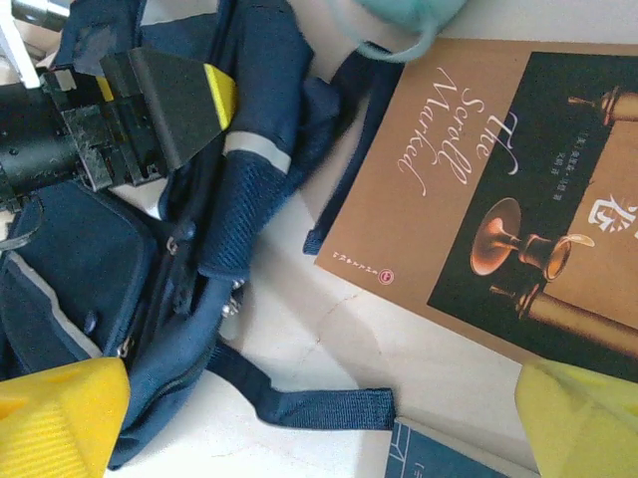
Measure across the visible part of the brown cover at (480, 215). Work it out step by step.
Actual size: about 15.1 cm
Edges: (476, 340), (488, 41)
Apparent size = sqrt((488 - 476)^2 + (340 - 41)^2) = 299 px
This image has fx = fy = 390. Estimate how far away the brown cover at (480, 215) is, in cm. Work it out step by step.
Depth = focal length * actual size / apparent size = 390 * 15.1 / 299 = 19.7 cm
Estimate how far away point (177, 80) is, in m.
0.20
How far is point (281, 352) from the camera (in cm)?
26.6
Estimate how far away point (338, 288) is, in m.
0.25
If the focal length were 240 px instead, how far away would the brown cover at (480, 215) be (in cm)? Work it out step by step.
Depth = focal length * actual size / apparent size = 240 * 15.1 / 299 = 12.1 cm
